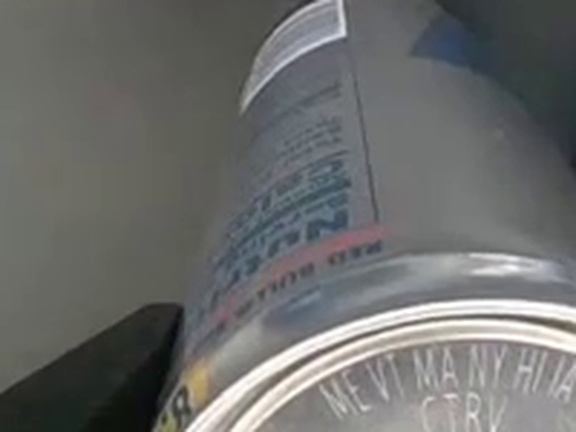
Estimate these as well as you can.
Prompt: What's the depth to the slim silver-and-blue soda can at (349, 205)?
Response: approx. 8.0 cm

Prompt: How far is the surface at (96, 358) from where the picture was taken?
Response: approx. 9.0 cm

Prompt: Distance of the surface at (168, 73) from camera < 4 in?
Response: no

